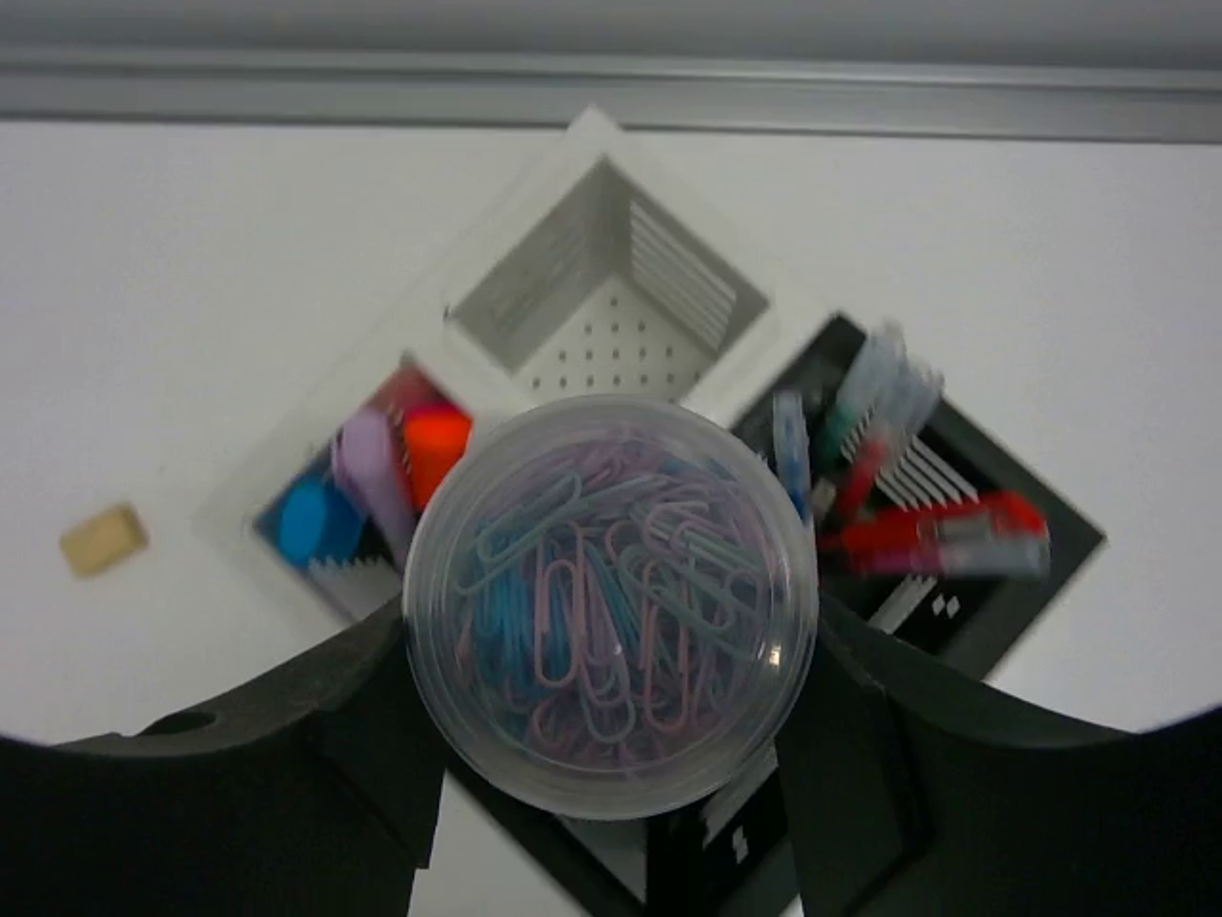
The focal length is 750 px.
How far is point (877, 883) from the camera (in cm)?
7.8
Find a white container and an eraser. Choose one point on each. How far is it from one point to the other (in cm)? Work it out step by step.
White container: pixel (600, 281), depth: about 34.2 cm
Eraser: pixel (111, 535), depth: about 35.4 cm
Offset across the image: about 26.1 cm
Depth offset = 35.4 - 34.2 = 1.2 cm
Straight-line distance = sqrt(offset across the image^2 + depth offset^2) = sqrt(26.1^2 + 1.2^2) = 26.1 cm
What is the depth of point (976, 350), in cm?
36.3
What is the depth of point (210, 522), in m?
0.234
